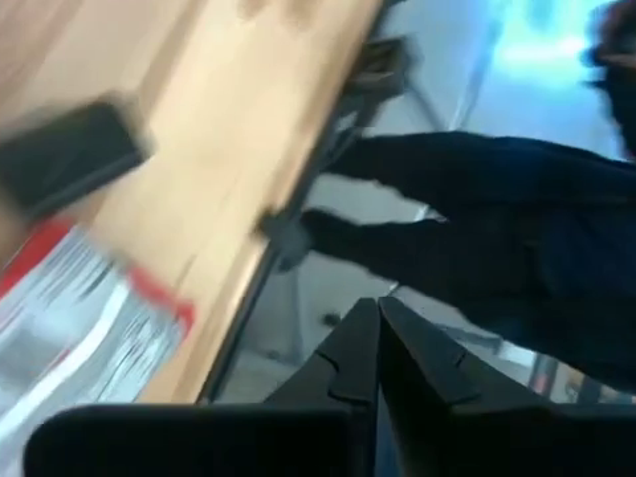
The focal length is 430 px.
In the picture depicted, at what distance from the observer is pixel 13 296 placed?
0.775ft

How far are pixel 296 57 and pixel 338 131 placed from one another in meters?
0.075

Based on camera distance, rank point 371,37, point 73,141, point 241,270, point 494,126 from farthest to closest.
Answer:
point 494,126 > point 371,37 > point 241,270 > point 73,141

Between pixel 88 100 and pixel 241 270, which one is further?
pixel 241 270

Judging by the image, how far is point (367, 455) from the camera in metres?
0.037

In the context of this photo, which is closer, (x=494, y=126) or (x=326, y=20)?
(x=326, y=20)

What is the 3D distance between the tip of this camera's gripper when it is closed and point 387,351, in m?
0.021

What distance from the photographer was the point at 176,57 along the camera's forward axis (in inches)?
11.01

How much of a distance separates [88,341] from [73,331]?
0.035ft

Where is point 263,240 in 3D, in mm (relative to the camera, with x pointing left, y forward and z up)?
(43, 347, -2)

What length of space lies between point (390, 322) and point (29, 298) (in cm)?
23.1

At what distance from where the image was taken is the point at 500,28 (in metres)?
2.237

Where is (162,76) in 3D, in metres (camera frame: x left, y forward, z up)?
(0.097, 0.275, 0.102)

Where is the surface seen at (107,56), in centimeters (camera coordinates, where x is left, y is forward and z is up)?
(11.9, 25.1, 10.4)

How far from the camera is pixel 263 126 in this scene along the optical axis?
1.096 feet

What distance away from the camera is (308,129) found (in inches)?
14.50

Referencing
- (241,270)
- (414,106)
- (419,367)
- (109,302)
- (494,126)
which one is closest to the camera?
(419,367)

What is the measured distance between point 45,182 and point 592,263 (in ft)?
2.108

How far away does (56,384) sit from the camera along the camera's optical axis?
257mm

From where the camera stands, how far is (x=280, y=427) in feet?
0.114

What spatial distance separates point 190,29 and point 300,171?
5.27 inches

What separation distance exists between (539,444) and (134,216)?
27.6 centimetres

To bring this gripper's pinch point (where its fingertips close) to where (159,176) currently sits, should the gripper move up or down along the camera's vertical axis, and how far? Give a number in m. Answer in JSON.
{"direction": "up", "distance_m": 0.060}

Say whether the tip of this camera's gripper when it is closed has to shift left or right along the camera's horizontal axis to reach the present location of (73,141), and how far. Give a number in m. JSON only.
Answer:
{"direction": "left", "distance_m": 0.111}

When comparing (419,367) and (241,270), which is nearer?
(419,367)

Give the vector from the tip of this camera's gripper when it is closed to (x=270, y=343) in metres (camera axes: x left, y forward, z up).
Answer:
(0.056, 0.260, -0.070)

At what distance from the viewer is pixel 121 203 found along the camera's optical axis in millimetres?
269
